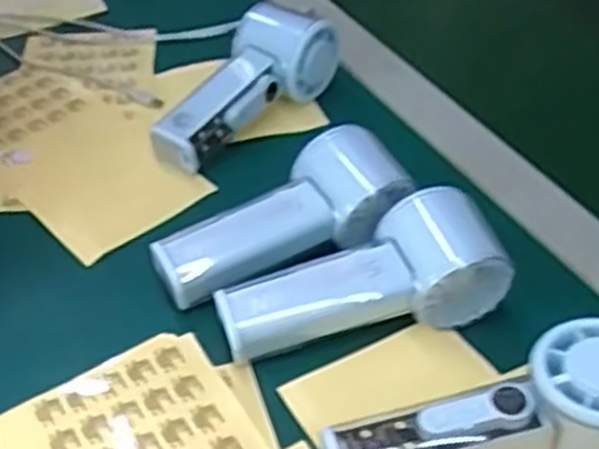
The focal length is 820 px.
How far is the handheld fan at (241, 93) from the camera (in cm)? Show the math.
Edge pixels: (315, 15), (186, 172)
Actual size ≈ 14.0 cm
Size in pixels = sqrt((315 - 186)^2 + (172 - 15)^2) = 203 px
Distance from the camera = focal length * actual size / size in pixels = 820 * 14.0 / 203 = 56.6 cm
